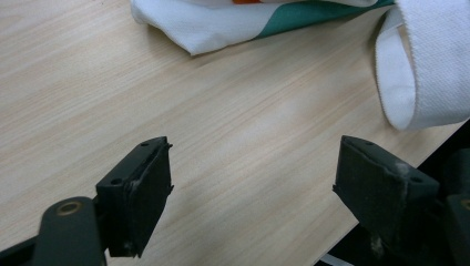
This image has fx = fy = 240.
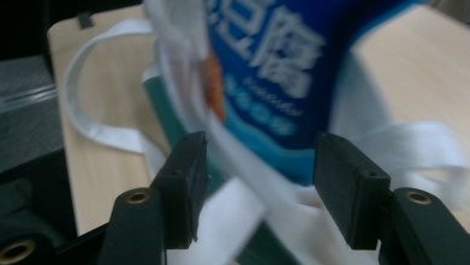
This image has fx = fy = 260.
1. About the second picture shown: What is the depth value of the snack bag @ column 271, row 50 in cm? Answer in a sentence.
In camera coordinates, the snack bag @ column 271, row 50 has a depth of 14.1 cm.
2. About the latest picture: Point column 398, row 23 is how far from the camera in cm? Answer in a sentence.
Judging by eye, point column 398, row 23 is 41.9 cm from the camera.
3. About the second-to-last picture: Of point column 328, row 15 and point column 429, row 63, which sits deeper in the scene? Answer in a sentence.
Of the two, point column 328, row 15 and point column 429, row 63, the farther is point column 328, row 15.
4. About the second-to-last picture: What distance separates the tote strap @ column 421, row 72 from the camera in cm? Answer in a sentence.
Measured from the camera, the tote strap @ column 421, row 72 is 10.0 cm away.
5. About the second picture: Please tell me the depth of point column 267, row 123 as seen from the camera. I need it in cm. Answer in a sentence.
The picture puts point column 267, row 123 at a depth of 16.8 cm.
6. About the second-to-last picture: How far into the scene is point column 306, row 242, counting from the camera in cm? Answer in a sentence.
Judging by eye, point column 306, row 242 is 12.0 cm from the camera.
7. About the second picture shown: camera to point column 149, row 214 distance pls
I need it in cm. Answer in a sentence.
Point column 149, row 214 lies at roughly 6.1 cm from the camera.
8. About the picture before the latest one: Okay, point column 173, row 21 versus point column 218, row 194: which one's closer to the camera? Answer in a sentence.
Measured from the camera, the closer of point column 173, row 21 and point column 218, row 194 is point column 218, row 194.
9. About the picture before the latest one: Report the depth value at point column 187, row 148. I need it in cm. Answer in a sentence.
The picture puts point column 187, row 148 at a depth of 13.7 cm.
